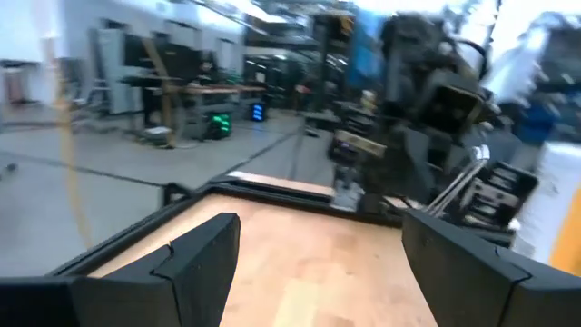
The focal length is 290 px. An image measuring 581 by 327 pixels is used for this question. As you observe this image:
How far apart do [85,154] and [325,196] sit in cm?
379.5

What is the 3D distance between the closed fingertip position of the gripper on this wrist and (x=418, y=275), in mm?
38

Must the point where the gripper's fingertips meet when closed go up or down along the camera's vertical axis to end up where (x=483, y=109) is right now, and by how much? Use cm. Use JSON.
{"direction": "up", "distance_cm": 7.2}

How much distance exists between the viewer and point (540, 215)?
0.452m

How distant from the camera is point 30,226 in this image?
1.979 meters

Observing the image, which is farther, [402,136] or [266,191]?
[266,191]

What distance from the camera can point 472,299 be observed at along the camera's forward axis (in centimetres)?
7.1

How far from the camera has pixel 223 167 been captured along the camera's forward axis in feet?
11.610

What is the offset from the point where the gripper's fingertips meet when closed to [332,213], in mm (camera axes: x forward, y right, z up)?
(515, 74, -80)

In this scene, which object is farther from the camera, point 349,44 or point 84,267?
point 349,44

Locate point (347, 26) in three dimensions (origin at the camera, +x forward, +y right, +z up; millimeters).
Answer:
(1151, 214, 548)

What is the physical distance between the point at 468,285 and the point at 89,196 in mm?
3018

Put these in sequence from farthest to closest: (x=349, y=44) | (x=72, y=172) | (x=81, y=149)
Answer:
(x=81, y=149) > (x=72, y=172) > (x=349, y=44)

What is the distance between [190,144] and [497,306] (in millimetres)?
4618

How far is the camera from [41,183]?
262.8 cm

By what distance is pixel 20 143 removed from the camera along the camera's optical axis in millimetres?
3600

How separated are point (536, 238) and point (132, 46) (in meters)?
4.624

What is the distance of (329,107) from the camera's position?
1.246 m

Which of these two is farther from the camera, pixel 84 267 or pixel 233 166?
pixel 233 166

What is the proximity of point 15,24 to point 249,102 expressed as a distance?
3527mm

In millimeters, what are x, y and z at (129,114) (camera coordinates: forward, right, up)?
(4615, -2582, 812)

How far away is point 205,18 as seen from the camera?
209.22 inches

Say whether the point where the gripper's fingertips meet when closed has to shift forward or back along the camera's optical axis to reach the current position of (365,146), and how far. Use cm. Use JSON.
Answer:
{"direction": "forward", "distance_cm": 17.3}

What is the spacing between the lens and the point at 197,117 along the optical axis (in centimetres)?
459.6

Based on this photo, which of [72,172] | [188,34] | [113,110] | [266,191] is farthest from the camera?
[188,34]

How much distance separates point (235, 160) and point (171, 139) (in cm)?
112.6

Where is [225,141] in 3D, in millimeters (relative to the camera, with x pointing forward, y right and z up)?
(4772, -1090, 407)
